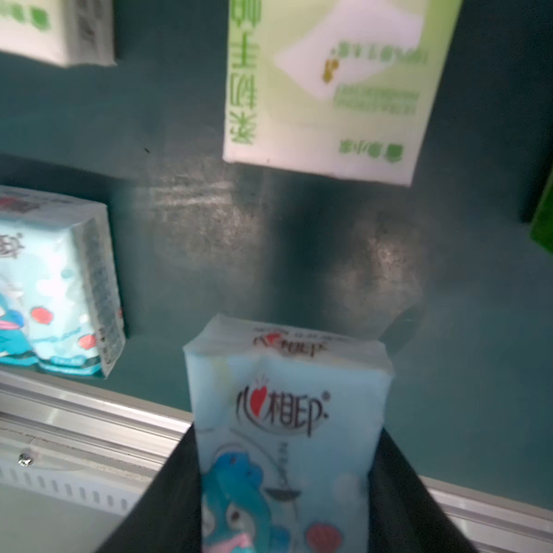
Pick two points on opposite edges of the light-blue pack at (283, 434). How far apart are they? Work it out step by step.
Physical size: about 4.3 cm
Edge pixels: (195, 434), (380, 434)
Size in the image = 380 - 195 = 185 px
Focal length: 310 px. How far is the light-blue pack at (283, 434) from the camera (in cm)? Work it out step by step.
Depth = focal length * physical size / size in the image = 310 * 4.3 / 185 = 7.2 cm
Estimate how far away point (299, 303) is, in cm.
13.8
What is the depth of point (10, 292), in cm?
11.7
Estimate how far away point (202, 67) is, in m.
0.103
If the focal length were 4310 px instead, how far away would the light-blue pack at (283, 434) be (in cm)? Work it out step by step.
Depth = focal length * physical size / size in the image = 4310 * 4.3 / 185 = 100.2 cm
